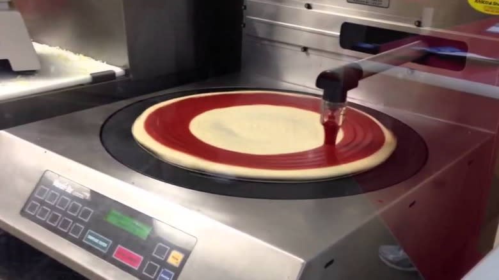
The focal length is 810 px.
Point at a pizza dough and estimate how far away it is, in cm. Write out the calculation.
Location: (258, 139)
Opposite edges: (132, 130), (395, 147)
Span in the image = sqrt((395 - 132)^2 + (147 - 130)^2) = 264 px
Real span: about 34.8 cm
Depth = focal length * real span / span in the image = 810 * 34.8 / 264 = 106.8 cm
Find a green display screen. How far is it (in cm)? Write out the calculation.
Location: (128, 224)
Opposite edges: (106, 215), (148, 233)
Span in the image = sqrt((148 - 106)^2 + (233 - 215)^2) = 46 px
Real span: about 5.3 cm
Depth = focal length * real span / span in the image = 810 * 5.3 / 46 = 93.3 cm
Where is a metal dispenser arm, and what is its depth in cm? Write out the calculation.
Location: (351, 80)
Opposite edges: (320, 112), (420, 41)
Span in the image = sqrt((420 - 320)^2 + (112 - 41)^2) = 123 px
Real span: about 16.1 cm
Depth = focal length * real span / span in the image = 810 * 16.1 / 123 = 106.0 cm
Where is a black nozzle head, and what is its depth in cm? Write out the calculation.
Location: (339, 82)
Opposite edges: (322, 94), (361, 68)
Span in the image = sqrt((361 - 322)^2 + (94 - 68)^2) = 47 px
Real span: about 6.0 cm
Depth = focal length * real span / span in the image = 810 * 6.0 / 47 = 103.4 cm
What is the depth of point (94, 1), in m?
1.284
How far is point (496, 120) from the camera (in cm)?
113.0
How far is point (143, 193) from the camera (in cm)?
93.4
